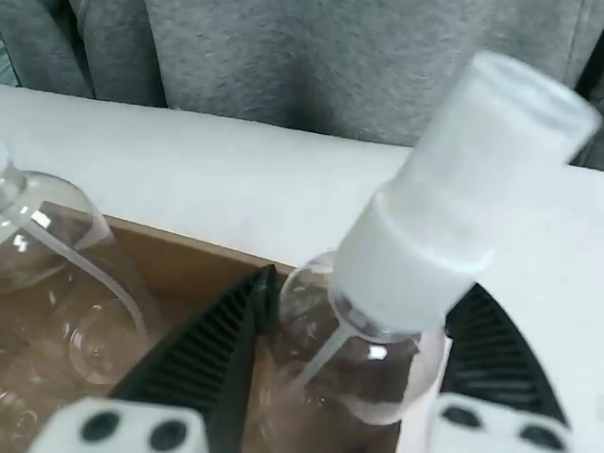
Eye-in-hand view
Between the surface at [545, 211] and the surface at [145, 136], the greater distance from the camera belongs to the surface at [145, 136].
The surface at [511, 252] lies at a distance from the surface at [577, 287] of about 0.036 metres.
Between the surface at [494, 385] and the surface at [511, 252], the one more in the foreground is the surface at [494, 385].
